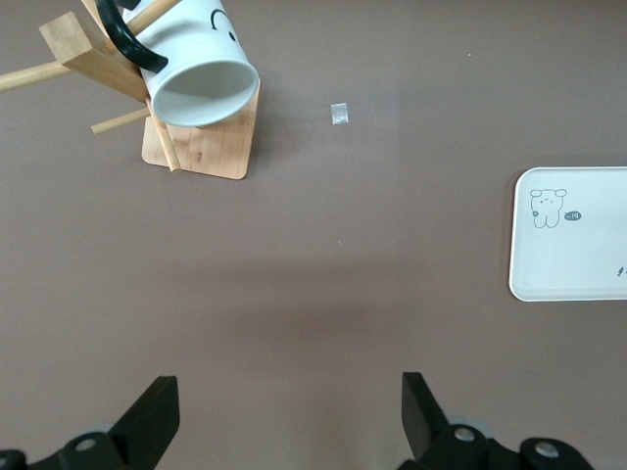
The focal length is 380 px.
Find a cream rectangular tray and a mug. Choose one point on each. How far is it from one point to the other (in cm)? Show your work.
Cream rectangular tray: pixel (569, 234), depth ≈ 61.8 cm
Mug: pixel (201, 78), depth ≈ 36.1 cm
Gap in the image plane ≈ 54.5 cm
Depth gap = 61.8 - 36.1 = 25.7 cm
Distance = √(gap in the image plane² + depth gap²) = √(54.5² + 25.7²) = 60.3 cm
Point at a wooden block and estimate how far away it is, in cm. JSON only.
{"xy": [74, 41], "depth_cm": 24.8}
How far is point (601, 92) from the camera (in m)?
0.58
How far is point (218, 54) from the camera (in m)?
0.29
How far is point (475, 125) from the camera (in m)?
0.59
